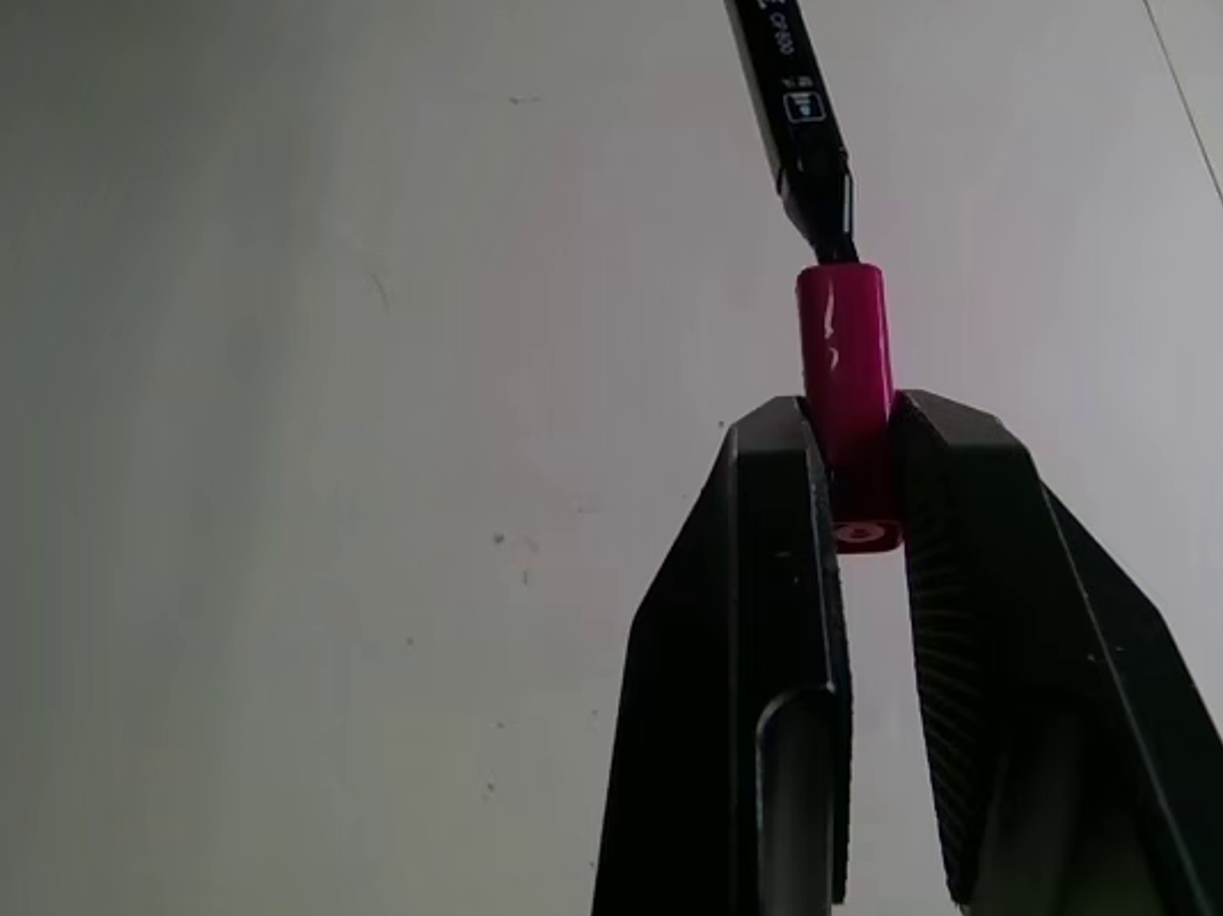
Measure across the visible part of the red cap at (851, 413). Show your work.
Physical span ≈ 3.2 cm
Edges: (839, 264), (862, 550)
Span in pixels = sqrt((862 - 839)^2 + (550 - 264)^2) = 287 px
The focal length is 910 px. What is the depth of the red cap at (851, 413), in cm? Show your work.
Depth = focal length * physical span / span in pixels = 910 * 3.2 / 287 = 10.1 cm
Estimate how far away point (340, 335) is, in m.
0.22
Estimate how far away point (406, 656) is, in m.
0.19
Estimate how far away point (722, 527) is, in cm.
7.2
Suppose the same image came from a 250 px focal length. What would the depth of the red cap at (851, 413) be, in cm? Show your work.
Depth = focal length * physical span / span in pixels = 250 * 3.2 / 287 = 2.8 cm
